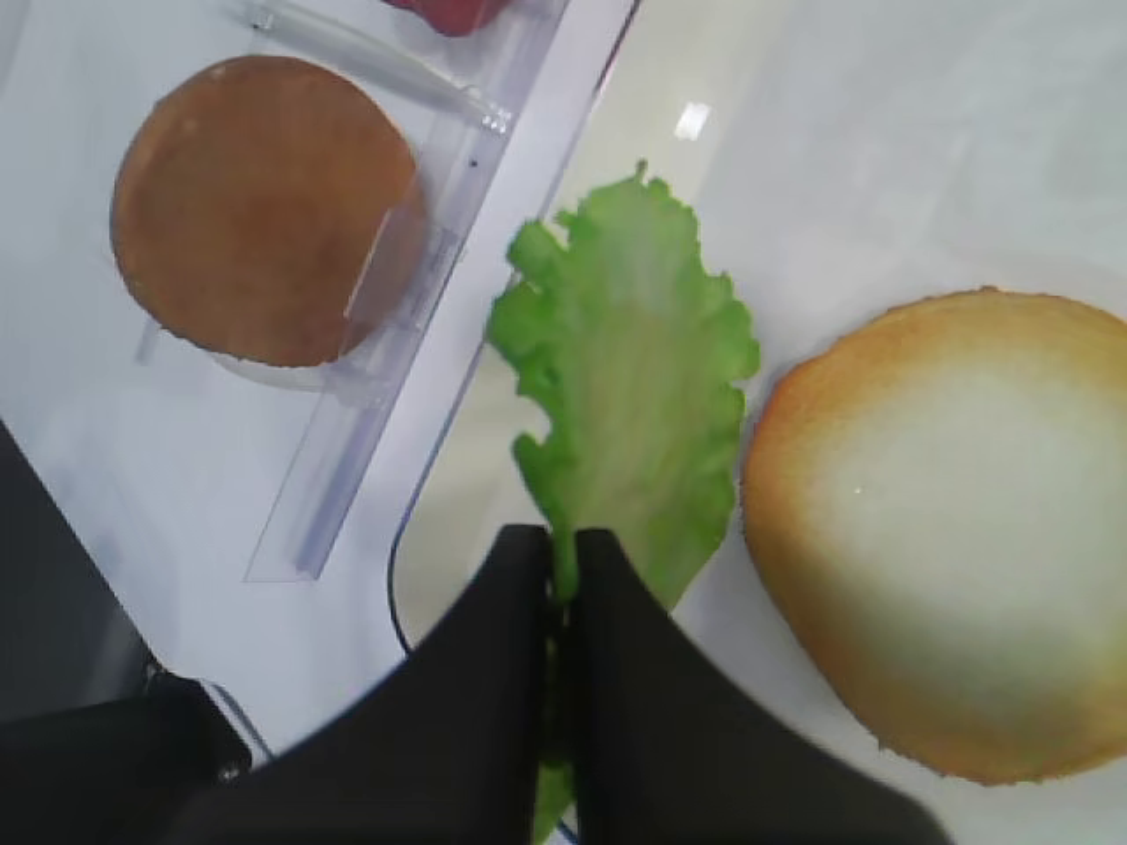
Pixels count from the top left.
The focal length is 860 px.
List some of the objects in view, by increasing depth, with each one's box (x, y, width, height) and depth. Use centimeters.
1. round bread bun: [741, 289, 386, 496]; 17.6 cm
2. white cutting board: [394, 0, 733, 845]; 21.3 cm
3. round bread bun: [111, 56, 312, 310]; 25.3 cm
4. clear plastic holder: [220, 0, 345, 583]; 29.3 cm
5. white cutting board: [0, 0, 629, 752]; 40.0 cm

